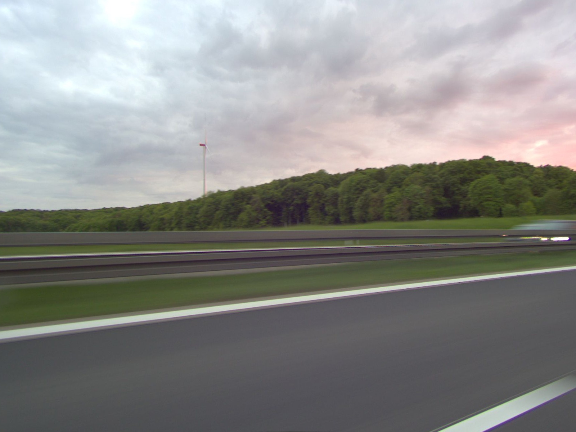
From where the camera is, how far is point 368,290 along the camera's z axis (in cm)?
700

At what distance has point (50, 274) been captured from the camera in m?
5.37

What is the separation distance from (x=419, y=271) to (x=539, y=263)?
5.52 metres

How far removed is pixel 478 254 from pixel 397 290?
5619 millimetres

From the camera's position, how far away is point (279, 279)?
7.63m

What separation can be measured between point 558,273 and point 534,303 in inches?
187

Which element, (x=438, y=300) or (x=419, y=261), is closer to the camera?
(x=438, y=300)

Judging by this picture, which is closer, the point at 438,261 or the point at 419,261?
the point at 419,261

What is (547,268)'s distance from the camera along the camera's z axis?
10577 mm

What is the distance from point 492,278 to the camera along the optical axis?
8.65 m

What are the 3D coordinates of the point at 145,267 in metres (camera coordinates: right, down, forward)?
(-2.39, 0.83, 6.02)

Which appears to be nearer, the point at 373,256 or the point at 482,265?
the point at 373,256

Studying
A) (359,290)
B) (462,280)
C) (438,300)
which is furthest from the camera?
(462,280)

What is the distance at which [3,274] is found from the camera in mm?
5138

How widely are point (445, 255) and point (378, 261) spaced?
2.12 metres

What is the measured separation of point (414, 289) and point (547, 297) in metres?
2.47

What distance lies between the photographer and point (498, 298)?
6535mm

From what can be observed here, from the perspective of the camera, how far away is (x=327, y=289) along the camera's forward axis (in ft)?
23.0

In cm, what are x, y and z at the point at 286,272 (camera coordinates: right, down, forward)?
(-3, 135, 878)

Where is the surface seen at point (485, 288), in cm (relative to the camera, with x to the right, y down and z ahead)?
(424, 150, 747)

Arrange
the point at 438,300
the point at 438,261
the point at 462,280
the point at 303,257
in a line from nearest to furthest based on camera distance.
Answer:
the point at 438,300
the point at 303,257
the point at 462,280
the point at 438,261

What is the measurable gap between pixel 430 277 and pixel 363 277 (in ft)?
5.97

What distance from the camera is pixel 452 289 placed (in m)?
7.30
